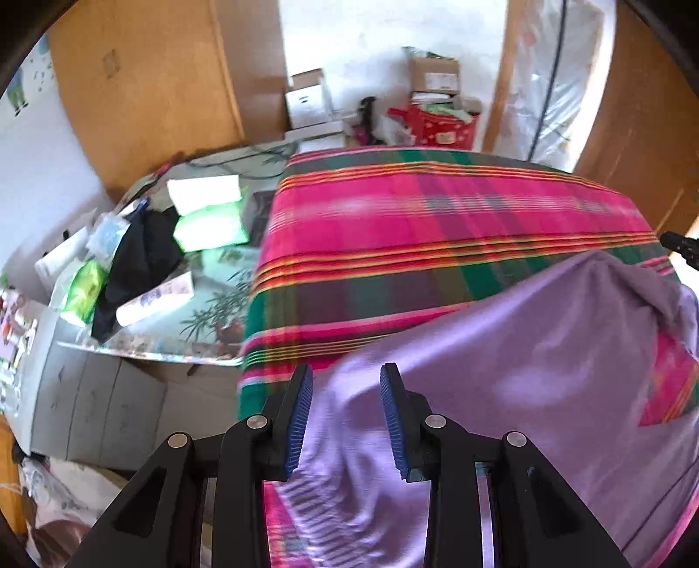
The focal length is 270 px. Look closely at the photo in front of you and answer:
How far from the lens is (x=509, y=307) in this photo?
0.611 ft

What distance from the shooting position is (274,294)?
0.678ft

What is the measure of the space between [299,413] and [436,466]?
0.050m

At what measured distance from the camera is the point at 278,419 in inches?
3.11

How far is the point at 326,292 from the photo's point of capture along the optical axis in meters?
0.207

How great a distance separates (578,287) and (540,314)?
0.071 m

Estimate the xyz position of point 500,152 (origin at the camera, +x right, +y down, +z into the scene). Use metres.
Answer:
(0.951, -0.920, 1.297)

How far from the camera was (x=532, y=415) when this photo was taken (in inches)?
5.78

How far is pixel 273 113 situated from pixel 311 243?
0.948 m

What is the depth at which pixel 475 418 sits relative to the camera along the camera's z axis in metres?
0.150

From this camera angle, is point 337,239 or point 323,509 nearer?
point 323,509

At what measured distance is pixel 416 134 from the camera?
0.903m

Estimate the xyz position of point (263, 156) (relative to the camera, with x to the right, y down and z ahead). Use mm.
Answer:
(-210, -355, 575)

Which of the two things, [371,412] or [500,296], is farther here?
[500,296]

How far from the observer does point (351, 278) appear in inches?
8.43

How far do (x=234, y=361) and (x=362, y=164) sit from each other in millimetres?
298

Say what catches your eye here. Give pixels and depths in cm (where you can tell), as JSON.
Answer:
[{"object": "lilac garment", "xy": [524, 393], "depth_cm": 15.6}, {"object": "black cloth", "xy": [136, 267], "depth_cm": 37.8}, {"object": "cluttered side table", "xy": [210, 297], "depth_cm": 36.6}, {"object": "wooden panel", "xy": [144, 88]}]

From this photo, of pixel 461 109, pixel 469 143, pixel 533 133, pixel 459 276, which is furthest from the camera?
pixel 533 133
